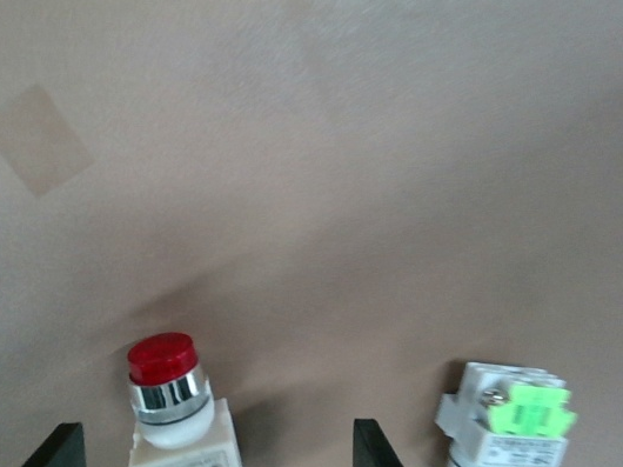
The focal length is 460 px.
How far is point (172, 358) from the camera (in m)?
0.151
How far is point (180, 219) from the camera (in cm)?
16.0
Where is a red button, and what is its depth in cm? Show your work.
Pixel: (159, 359)
Opposite edges: (129, 368), (194, 348)
Size in pixels = √((194 - 129)² + (368 - 348)²) = 68 px
Actual size ≈ 2.2 cm
Depth = focal length × actual size / size in pixels = 460 × 2.2 / 68 = 14.9 cm
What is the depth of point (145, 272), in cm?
16.3
